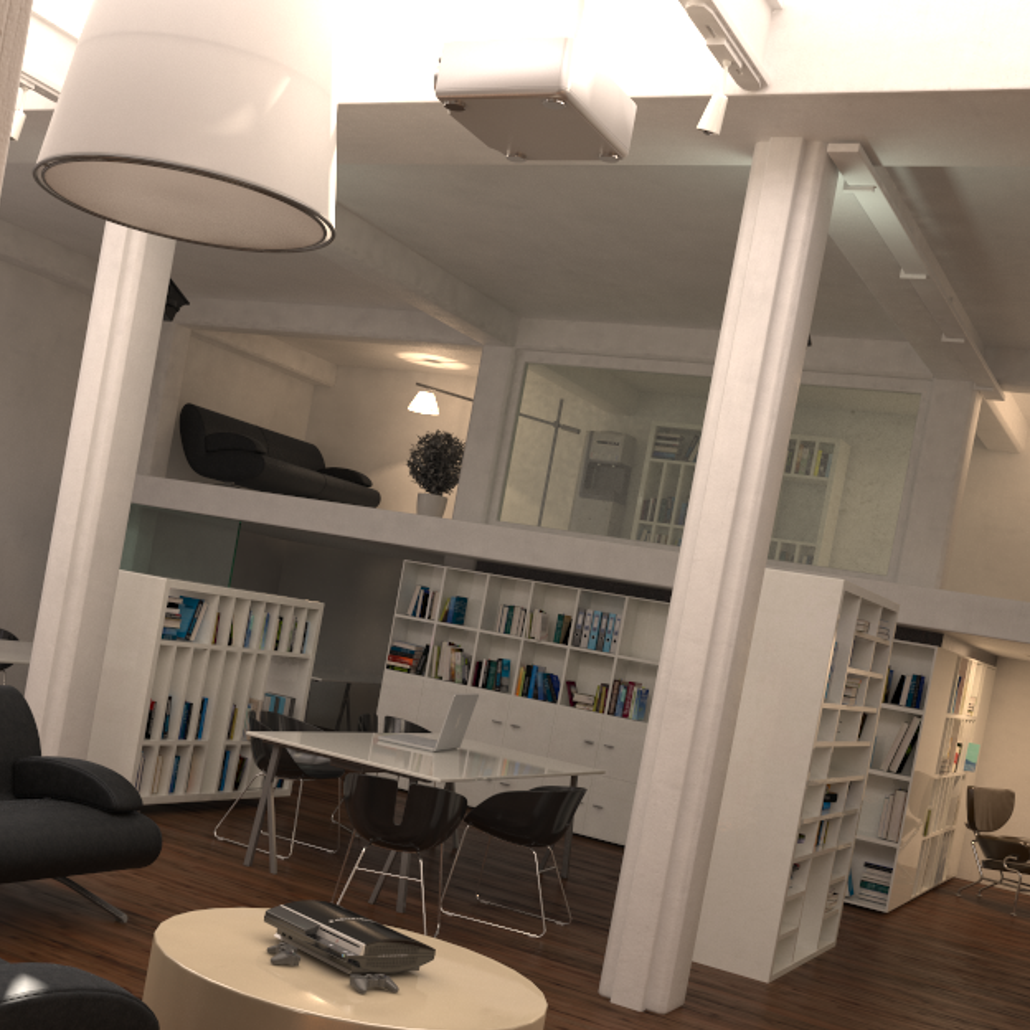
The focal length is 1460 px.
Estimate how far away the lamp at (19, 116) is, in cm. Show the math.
Endpoints: (24, 87), (15, 140)
True span ≈ 36.0 cm
Span in the image = √((24 - 15)² + (140 - 87)²) = 54 px
Distance = focal length × true span / span in the image = 1460 × 36.0 / 54 = 973.3 cm
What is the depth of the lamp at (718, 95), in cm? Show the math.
Endpoints: (729, 61), (700, 131)
True span ≈ 37.9 cm
Span in the image = √((729 - 700)² + (131 - 61)²) = 76 px
Distance = focal length × true span / span in the image = 1460 × 37.9 / 76 = 728.1 cm
